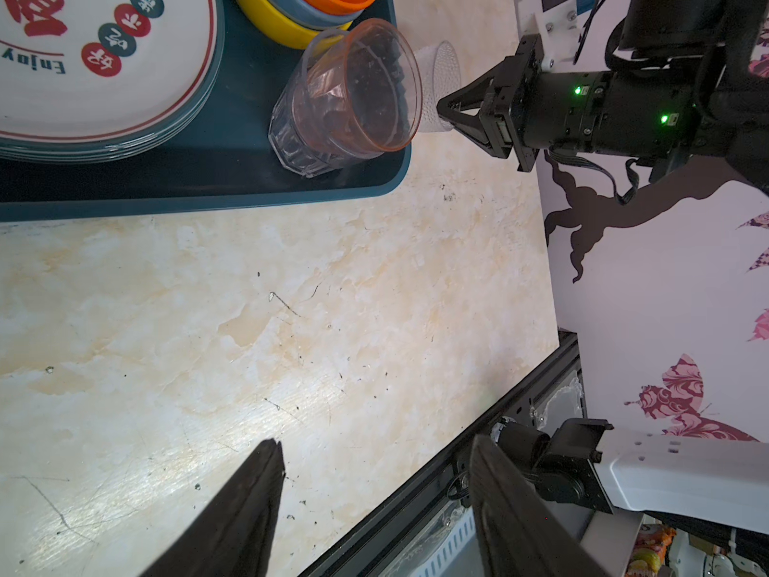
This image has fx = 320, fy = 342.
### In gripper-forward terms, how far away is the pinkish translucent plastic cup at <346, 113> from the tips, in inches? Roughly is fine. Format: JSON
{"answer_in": 6}

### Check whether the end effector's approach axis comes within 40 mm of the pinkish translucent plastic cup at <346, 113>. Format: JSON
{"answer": false}

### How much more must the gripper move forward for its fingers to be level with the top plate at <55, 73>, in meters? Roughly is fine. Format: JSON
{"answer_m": 0.15}

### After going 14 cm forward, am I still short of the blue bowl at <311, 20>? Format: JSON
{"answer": true}

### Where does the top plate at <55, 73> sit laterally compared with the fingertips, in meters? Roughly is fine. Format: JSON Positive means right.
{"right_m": -0.18}

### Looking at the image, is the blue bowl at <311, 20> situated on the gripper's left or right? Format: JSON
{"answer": "left"}

